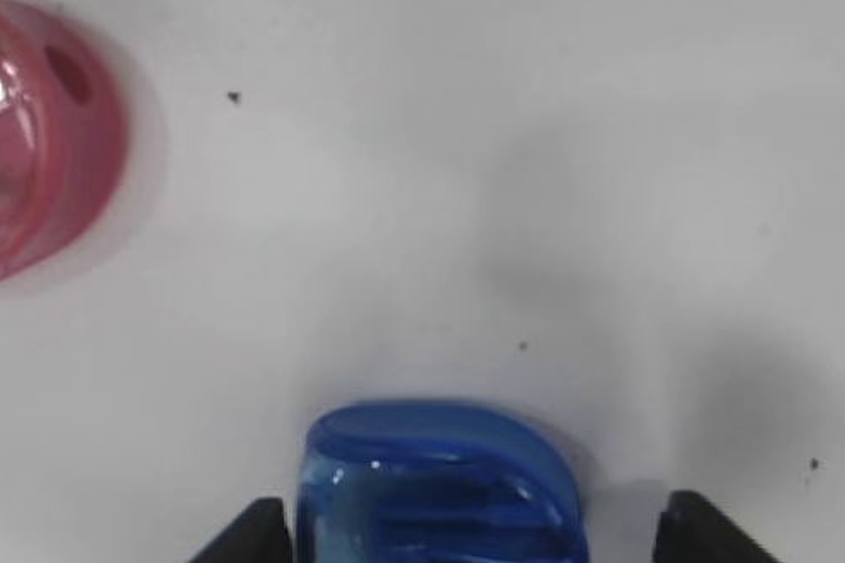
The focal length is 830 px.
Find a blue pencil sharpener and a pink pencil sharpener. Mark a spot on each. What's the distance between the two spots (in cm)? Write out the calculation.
Blue pencil sharpener: at (441, 545), depth ≈ 11.2 cm
Pink pencil sharpener: at (5, 147), depth ≈ 10.4 cm
Gap across the image ≈ 7.4 cm
Depth gap = 11.2 - 10.4 = 0.8 cm
Straight-line distance = √(gap across the image² + depth gap²) = √(7.4² + 0.8²) = 7.4 cm
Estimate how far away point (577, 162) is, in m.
0.113
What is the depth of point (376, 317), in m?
0.121
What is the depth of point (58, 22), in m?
0.112
